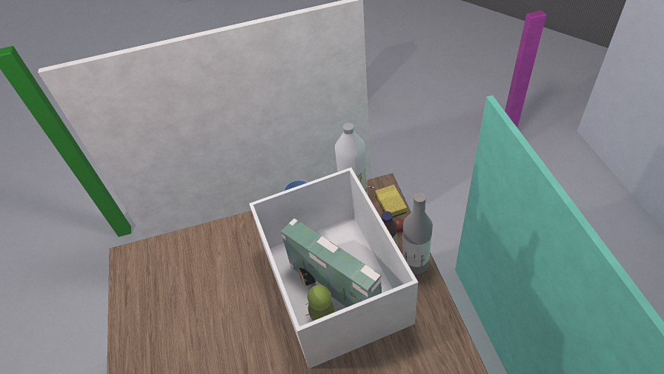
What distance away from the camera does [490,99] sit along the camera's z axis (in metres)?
1.57

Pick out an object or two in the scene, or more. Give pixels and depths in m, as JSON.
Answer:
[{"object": "box", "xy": [330, 265], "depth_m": 1.292}, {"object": "bottle", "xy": [417, 236], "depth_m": 1.320}, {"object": "sponge", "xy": [390, 200], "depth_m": 1.603}]

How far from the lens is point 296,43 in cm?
160.2

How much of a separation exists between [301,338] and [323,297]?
0.458 ft

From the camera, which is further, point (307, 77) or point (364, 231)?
point (307, 77)

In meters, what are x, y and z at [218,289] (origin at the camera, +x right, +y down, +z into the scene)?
(-0.326, 0.294, 1.487)

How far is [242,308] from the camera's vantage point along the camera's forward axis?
1.44 meters

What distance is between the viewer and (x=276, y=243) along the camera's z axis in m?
1.56

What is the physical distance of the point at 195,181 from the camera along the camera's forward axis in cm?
191.8

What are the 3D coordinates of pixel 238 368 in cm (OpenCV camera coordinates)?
(-24.2, 46.7, 133.1)

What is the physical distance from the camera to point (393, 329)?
133.7 cm

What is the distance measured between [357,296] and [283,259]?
313 millimetres

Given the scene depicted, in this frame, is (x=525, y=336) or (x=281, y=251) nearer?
(x=281, y=251)

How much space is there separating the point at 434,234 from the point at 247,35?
54.68 inches

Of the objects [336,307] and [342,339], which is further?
[336,307]

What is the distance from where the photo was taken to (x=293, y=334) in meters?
1.38

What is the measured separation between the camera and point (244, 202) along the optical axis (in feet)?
6.82

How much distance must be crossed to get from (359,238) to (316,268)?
22.7cm
